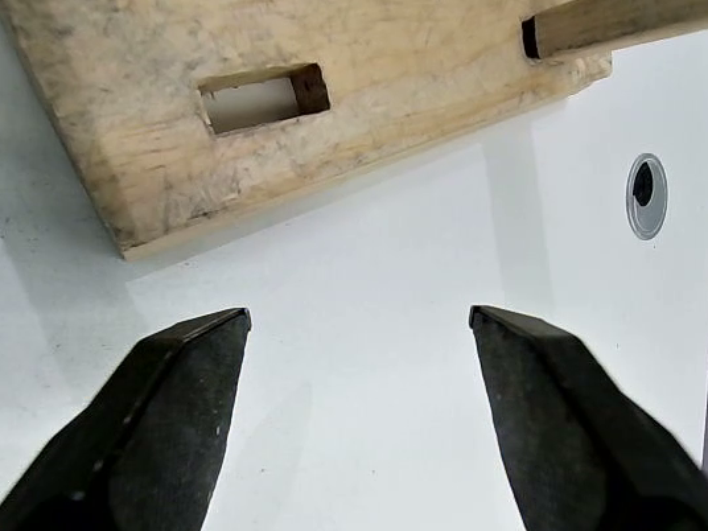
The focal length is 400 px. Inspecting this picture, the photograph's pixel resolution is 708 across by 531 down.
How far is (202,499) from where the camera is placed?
0.076m

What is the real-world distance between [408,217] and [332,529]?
13.2cm

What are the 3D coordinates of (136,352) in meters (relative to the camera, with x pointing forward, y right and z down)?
(0.070, -0.038, 0.015)

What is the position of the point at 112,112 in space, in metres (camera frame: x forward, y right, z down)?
(0.095, -0.055, -0.034)

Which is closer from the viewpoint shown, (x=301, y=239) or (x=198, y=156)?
(x=198, y=156)

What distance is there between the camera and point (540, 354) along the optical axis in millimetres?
67

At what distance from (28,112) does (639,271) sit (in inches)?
13.14

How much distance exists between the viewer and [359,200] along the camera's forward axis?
160 mm

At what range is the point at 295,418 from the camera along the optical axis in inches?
5.82

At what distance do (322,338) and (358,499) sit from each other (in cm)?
7.1

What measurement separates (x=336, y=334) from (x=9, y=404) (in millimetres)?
99

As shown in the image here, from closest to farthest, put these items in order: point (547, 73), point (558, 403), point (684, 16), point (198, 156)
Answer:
1. point (558, 403)
2. point (198, 156)
3. point (684, 16)
4. point (547, 73)

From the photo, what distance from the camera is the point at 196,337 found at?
0.250ft

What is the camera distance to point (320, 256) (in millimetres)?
152

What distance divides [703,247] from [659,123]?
12.2 centimetres

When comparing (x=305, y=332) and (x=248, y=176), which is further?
(x=305, y=332)

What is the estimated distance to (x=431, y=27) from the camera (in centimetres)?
14.4

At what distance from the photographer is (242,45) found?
11.1 centimetres

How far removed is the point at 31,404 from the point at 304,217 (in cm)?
9.8

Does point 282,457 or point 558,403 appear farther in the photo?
point 282,457

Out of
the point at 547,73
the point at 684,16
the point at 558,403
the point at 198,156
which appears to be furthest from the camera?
the point at 547,73

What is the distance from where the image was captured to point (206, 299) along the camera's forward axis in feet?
0.435

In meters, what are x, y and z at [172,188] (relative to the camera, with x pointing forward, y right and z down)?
(0.102, -0.045, -0.019)
